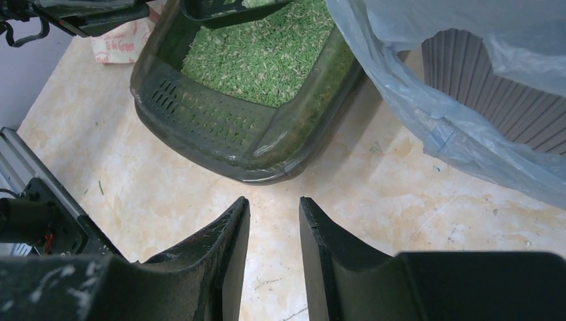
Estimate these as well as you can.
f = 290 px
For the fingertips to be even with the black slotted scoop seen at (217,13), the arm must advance twenty-one centimetres.
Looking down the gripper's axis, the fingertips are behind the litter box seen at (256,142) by nine centimetres.
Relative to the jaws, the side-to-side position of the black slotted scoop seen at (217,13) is six centimetres left.
